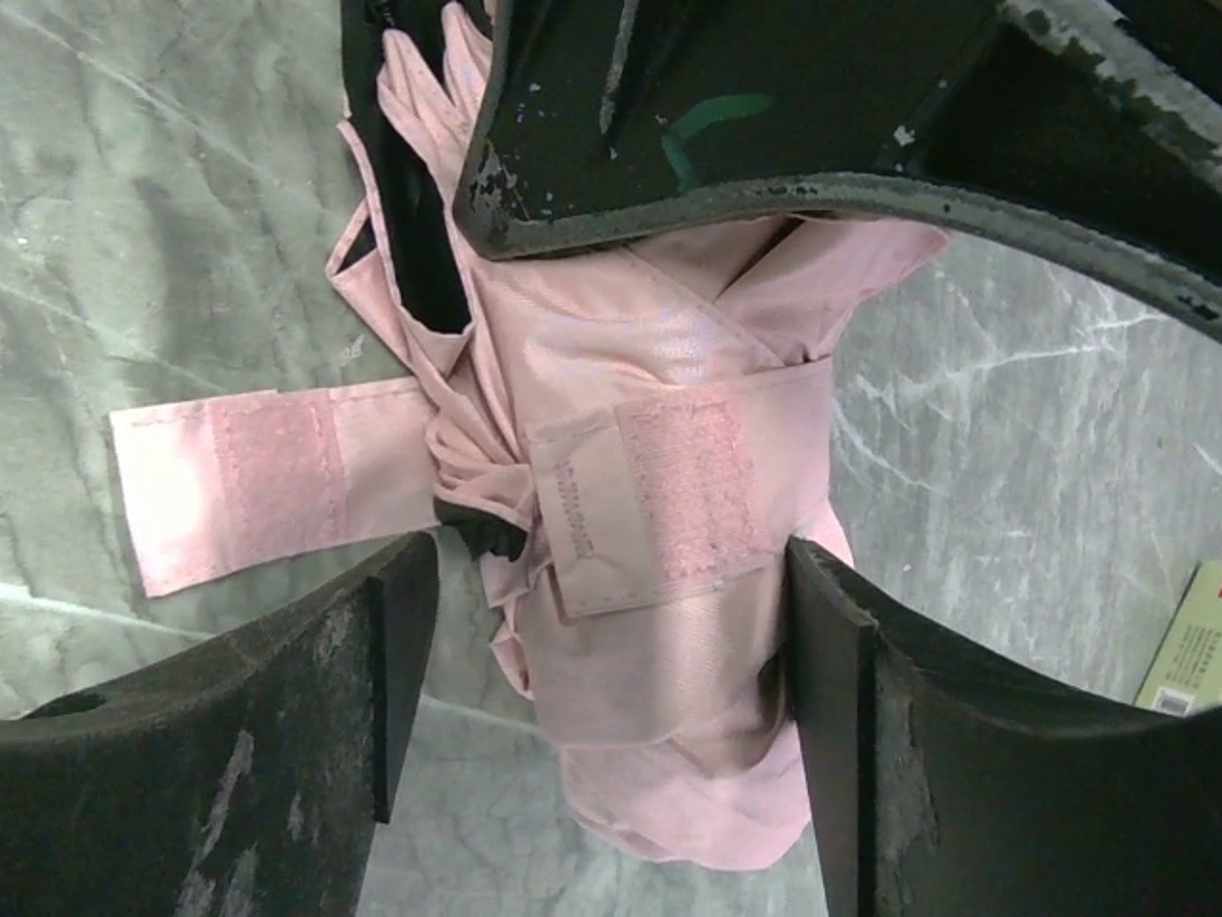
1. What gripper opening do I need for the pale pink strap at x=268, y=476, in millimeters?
29
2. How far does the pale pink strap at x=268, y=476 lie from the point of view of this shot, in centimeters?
14.3
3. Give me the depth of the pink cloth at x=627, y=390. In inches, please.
4.9
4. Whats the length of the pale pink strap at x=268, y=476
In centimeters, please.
5.1
